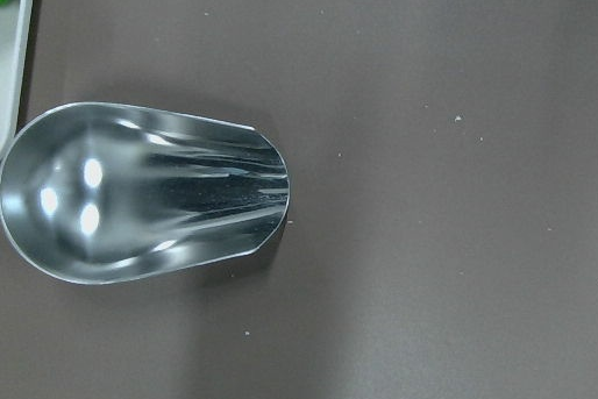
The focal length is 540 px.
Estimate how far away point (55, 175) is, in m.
0.301
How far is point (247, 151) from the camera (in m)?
0.312
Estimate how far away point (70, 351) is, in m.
0.335
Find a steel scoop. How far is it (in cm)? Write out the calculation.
Position in the image: (120, 192)
Edge pixels: (144, 108), (144, 276)
Size in the image = 276 - 108 = 168 px
Physical size ≈ 9.4 cm
Distance from the camera = focal length * physical size / size in the image = 540 * 9.4 / 168 = 30.2 cm
